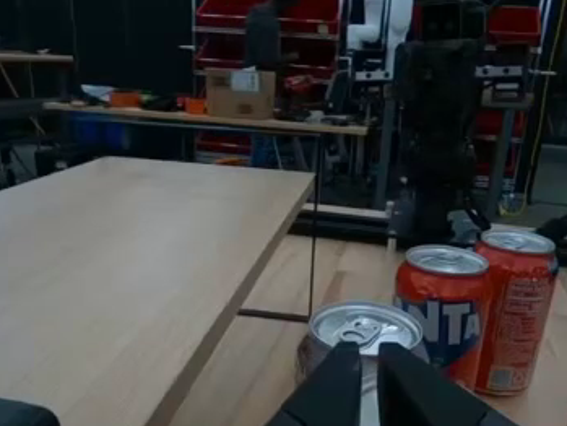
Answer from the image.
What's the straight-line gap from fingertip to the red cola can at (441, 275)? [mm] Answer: 230
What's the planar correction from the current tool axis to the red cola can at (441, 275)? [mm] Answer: 62 to the right, then 56 down
